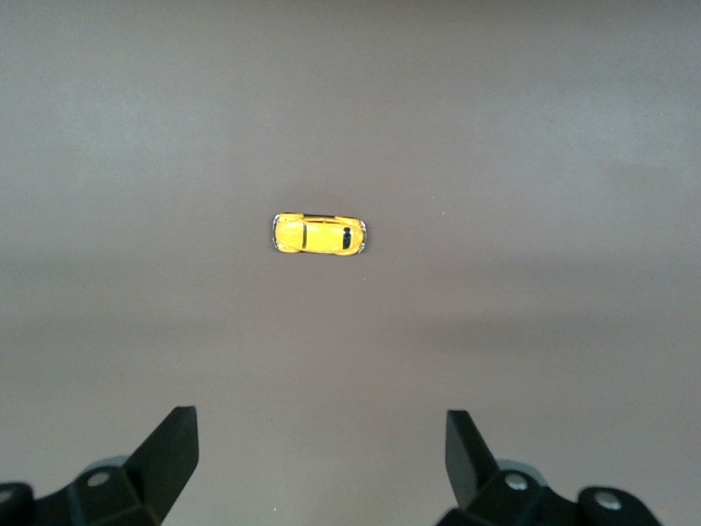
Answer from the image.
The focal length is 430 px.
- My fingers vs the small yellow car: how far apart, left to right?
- It comes to 0.050 m to the left.
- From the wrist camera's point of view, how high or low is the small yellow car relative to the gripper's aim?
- Roughly 0.058 m up.
